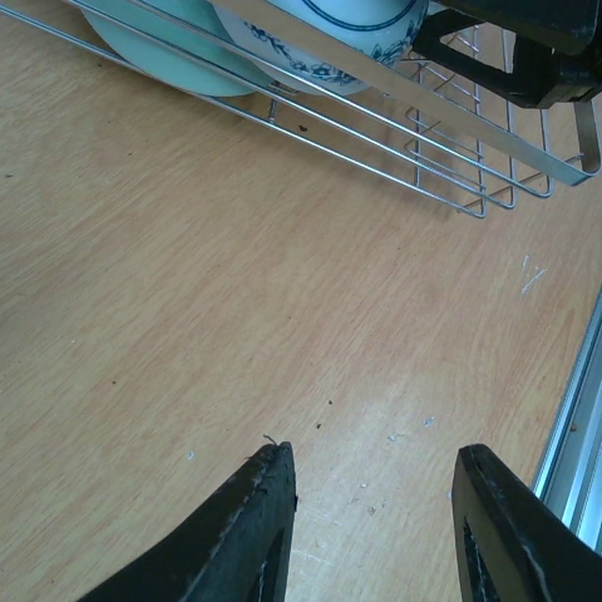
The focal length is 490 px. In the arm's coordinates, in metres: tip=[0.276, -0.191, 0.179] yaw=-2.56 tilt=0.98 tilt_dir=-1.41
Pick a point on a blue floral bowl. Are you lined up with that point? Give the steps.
Blue floral bowl: at (381, 28)
Where the gripper would land, going straight down: (184, 490)
Gap right in the image ≈ 0.036 m
Gap up in the image ≈ 0.209 m
Image right, in the arm's axes = (cos(yaw), sin(yaw)) = (cos(-2.56), sin(-2.56)) = (-0.836, -0.549)
Image up, in the arm's axes = (-sin(yaw), cos(yaw)) = (0.549, -0.836)
Move = gap right × image right + gap up × image up = 0.036 × (-0.836, -0.549) + 0.209 × (0.549, -0.836) = (0.085, -0.194) m
New position = tip + move = (0.276, -0.191) + (0.085, -0.194) = (0.361, -0.385) m
Length of the move = √(0.085² + (-0.194)²) = 0.212 m
Lined up (within 0.02 m)? 0.212 ≥ 0.02, so no
